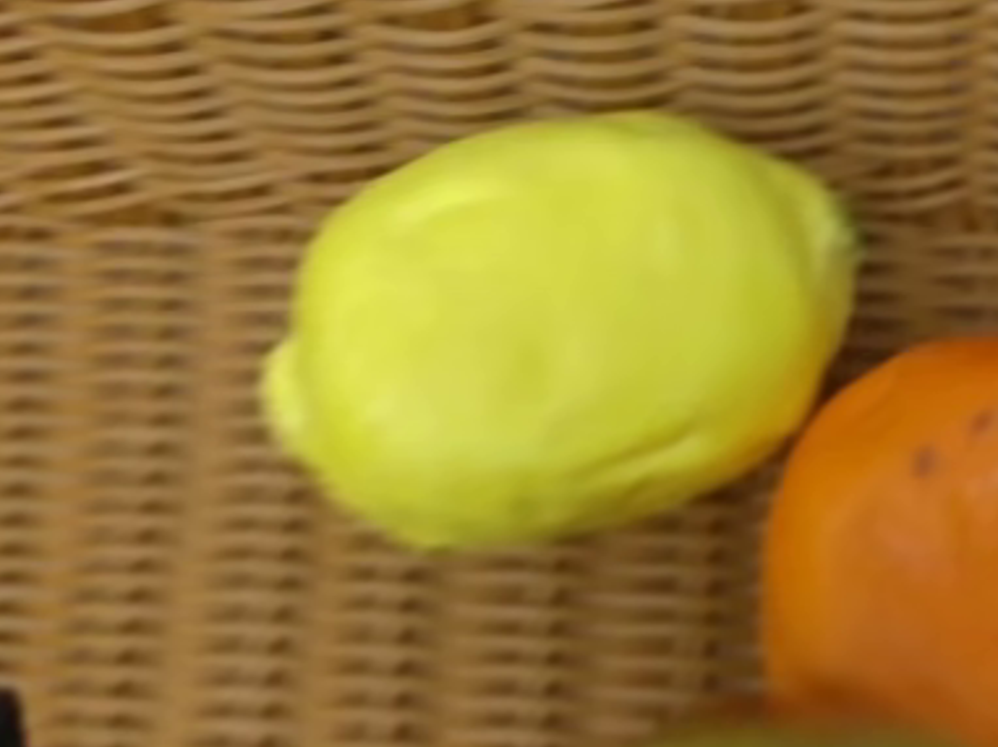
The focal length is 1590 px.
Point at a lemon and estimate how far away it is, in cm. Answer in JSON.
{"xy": [560, 325], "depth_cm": 21.0}
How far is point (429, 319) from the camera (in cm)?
21.2
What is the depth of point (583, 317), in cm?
21.0
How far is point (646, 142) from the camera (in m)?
0.22
